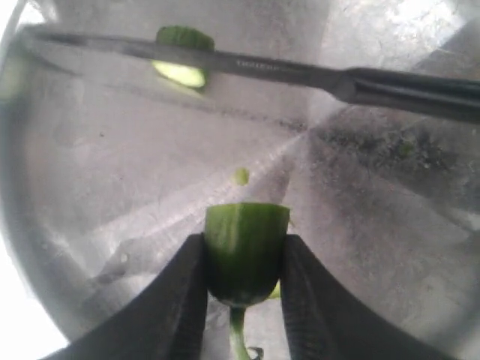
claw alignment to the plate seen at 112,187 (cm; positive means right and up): -5.2, 1.1
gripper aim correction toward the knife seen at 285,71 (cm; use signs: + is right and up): 1.8, 5.3
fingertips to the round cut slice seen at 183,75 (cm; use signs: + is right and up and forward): -2.3, 5.4, 4.5
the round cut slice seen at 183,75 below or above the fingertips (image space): above
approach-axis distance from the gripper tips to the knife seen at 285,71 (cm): 6.2
